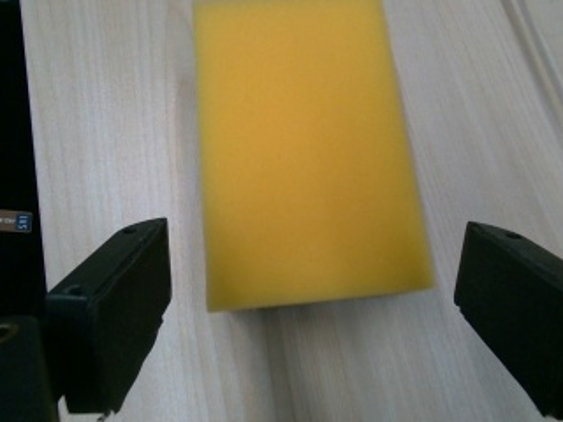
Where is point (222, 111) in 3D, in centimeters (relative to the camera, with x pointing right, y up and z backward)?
(-2.0, 3.4, -12.9)

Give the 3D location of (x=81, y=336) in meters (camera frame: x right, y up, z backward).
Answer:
(-0.033, -0.021, -0.062)

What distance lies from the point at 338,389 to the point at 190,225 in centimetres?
8.4

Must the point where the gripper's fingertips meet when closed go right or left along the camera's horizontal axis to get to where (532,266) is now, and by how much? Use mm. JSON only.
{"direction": "right", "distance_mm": 36}

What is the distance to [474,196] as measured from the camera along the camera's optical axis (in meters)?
0.157

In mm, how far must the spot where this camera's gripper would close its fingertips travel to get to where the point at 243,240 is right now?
20

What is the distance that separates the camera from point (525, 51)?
172 millimetres

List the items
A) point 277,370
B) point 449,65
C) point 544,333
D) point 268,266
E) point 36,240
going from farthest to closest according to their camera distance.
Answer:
1. point 36,240
2. point 449,65
3. point 277,370
4. point 268,266
5. point 544,333

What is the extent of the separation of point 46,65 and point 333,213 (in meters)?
0.147

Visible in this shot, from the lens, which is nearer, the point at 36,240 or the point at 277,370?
the point at 277,370

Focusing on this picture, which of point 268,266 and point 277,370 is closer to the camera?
point 268,266

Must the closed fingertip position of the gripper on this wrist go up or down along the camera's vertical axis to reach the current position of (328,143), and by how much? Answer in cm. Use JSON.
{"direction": "up", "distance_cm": 2.9}

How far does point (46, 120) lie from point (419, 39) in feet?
0.555

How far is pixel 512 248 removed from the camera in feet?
0.232

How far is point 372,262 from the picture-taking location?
0.386ft

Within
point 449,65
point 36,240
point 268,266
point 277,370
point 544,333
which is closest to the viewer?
point 544,333

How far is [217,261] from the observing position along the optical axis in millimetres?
119

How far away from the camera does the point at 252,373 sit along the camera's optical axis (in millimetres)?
143

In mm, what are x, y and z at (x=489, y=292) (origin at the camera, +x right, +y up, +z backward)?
(40, -16, -74)

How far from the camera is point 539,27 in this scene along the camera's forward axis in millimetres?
174

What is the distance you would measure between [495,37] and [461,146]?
0.186 ft

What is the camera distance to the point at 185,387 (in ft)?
0.465

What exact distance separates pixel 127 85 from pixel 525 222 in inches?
6.98

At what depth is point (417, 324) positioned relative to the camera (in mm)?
146

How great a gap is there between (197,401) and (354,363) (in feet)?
0.196

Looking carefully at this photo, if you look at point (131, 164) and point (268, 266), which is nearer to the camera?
point (268, 266)

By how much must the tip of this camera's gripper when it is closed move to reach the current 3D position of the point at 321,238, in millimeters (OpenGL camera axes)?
(5, -2, -7)
